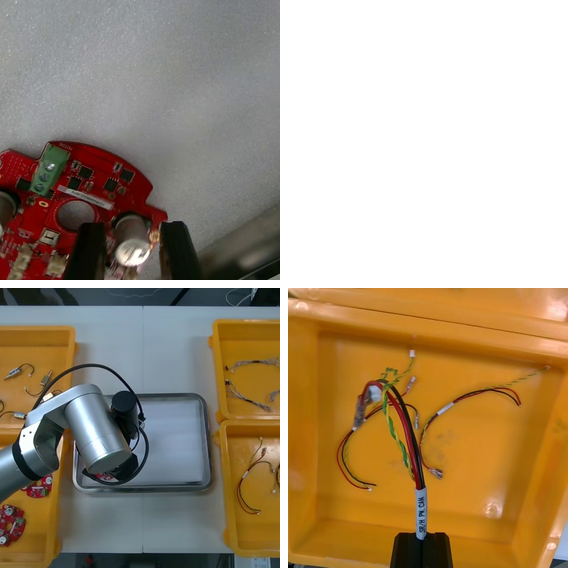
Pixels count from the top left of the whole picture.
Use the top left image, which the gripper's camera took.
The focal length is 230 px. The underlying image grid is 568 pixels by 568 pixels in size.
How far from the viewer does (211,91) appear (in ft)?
0.32

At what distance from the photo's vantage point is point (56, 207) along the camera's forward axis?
0.11 meters

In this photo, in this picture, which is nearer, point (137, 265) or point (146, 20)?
point (146, 20)

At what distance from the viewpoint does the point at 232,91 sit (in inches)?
3.91

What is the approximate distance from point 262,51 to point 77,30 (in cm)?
7.5

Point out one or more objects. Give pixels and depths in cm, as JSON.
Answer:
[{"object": "circuit board", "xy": [94, 182], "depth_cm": 10.8}]

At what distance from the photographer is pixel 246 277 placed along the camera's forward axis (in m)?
0.12

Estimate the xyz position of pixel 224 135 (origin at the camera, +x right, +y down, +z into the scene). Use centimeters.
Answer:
(4.0, -0.3, 10.9)

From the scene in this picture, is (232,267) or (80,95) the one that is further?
(232,267)

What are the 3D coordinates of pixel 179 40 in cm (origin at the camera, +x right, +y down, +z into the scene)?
(1.5, -3.9, 8.7)

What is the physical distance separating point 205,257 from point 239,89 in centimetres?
9.6

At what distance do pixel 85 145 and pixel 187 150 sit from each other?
48 millimetres

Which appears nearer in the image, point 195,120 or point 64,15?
point 64,15

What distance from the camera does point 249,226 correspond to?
0.13 metres

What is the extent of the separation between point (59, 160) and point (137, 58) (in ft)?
0.17

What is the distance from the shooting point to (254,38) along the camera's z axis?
0.09m

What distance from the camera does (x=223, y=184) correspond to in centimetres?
12.4

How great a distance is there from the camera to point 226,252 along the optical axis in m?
0.13
